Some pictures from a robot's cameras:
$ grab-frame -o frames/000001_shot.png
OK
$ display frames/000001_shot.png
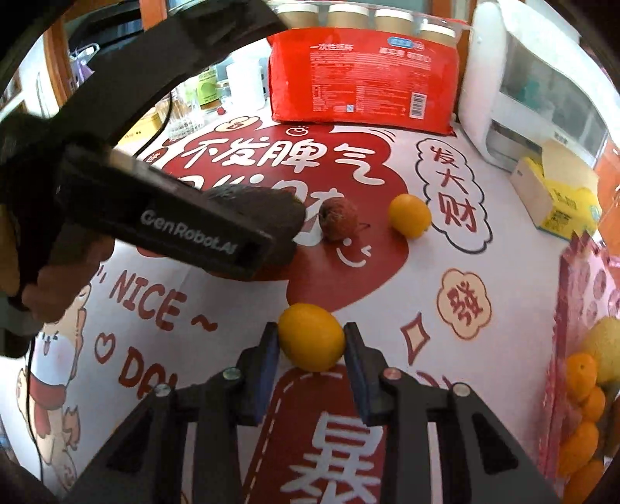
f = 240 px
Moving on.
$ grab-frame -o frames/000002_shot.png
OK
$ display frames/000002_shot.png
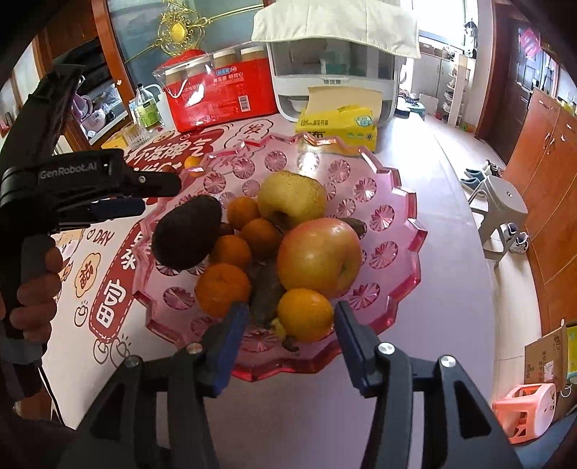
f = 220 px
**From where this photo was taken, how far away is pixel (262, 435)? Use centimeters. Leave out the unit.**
14

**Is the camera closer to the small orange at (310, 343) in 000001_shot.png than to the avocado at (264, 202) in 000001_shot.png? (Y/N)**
Y.

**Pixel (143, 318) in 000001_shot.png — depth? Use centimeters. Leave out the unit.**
15

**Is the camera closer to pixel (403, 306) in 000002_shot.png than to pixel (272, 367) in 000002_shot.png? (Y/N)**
N.

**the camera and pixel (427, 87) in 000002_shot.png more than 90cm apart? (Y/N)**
Y.

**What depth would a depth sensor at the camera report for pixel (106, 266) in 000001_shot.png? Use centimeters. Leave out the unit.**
18

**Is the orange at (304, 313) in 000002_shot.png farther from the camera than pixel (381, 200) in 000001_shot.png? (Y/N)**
N.

